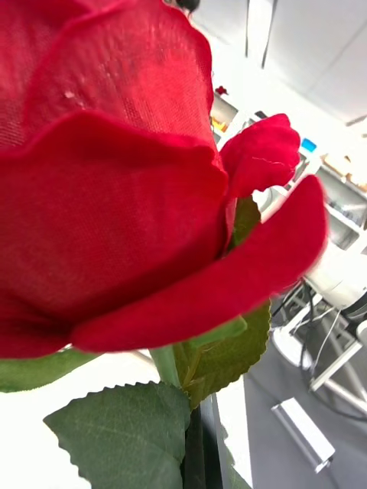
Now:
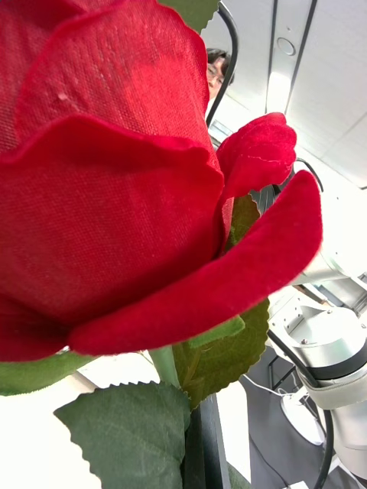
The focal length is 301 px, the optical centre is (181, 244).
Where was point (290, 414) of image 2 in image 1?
[279, 345]
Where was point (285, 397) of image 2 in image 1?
[275, 331]
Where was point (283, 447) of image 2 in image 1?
[274, 373]
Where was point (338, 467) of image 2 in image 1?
[323, 384]
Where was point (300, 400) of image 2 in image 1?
[290, 332]
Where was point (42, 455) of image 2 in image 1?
[52, 385]
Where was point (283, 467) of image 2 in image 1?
[274, 389]
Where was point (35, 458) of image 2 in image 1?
[46, 387]
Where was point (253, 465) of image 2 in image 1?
[248, 390]
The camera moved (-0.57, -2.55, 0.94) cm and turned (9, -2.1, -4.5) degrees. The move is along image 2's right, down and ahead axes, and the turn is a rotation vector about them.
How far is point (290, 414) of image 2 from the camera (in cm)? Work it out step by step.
Match in image 1: (279, 345)
Lens distortion: small
With the camera's turn undone = (279, 345) rotated by (-9, 2.1, 4.5) degrees = (288, 411)
Parallax in y = 411 - 414 = -3 px, too small to triangulate
Depth ~ 255.1 cm
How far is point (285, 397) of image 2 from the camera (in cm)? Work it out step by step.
Match in image 1: (275, 331)
Lens distortion: small
With the camera's turn undone = (275, 331) rotated by (-9, 2.1, 4.5) degrees = (284, 395)
Parallax in y = 395 - 397 = -2 px, too small to triangulate
Depth ~ 274.1 cm
